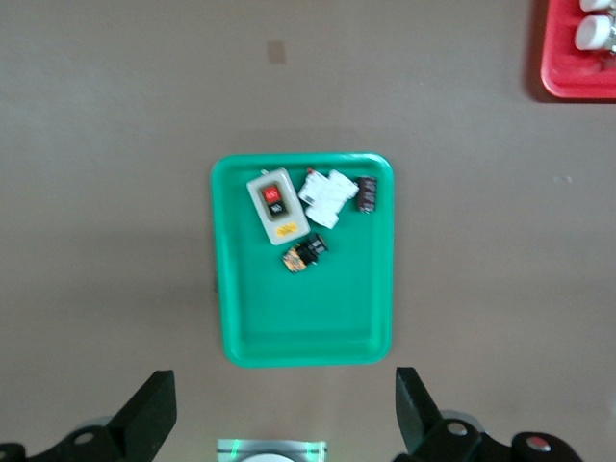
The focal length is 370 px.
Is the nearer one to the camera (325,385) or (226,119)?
(226,119)

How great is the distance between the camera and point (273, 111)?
54.4 cm

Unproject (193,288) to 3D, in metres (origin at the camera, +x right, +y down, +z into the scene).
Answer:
(-0.187, 0.085, 0.596)

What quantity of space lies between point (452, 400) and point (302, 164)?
0.485m

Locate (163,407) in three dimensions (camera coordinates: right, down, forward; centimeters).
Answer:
(-5.5, 6.4, 13.8)

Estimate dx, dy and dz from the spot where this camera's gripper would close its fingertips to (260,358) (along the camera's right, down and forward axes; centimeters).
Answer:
(-7.1, 13.6, 43.3)

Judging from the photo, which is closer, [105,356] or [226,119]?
[226,119]

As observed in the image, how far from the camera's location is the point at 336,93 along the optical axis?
541 mm

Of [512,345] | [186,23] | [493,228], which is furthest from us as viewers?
[512,345]

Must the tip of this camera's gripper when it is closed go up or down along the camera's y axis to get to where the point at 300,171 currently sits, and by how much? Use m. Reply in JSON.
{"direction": "up", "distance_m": 0.156}

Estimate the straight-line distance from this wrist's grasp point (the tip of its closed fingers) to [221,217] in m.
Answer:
0.411

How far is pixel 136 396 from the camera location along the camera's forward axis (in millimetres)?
127

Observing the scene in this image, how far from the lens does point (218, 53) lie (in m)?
0.526

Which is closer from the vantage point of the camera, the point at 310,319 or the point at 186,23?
the point at 186,23

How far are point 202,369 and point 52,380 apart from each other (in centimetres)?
25.4

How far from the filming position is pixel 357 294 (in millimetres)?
602

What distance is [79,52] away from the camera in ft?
1.708

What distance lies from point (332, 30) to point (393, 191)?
9.69 inches

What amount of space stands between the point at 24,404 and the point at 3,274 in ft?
0.759

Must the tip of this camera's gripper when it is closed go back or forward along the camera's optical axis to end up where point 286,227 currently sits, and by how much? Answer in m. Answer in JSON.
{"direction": "forward", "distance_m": 0.365}

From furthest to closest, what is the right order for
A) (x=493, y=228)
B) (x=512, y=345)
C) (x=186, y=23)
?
(x=512, y=345) → (x=493, y=228) → (x=186, y=23)

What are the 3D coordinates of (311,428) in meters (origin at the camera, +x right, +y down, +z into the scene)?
(0.001, 0.342, 0.655)

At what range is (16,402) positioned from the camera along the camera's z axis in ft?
2.066

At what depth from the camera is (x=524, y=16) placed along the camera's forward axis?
52.6cm

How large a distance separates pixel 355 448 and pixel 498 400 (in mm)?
266

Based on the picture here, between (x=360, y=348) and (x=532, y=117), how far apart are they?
0.445m

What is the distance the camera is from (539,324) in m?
0.625
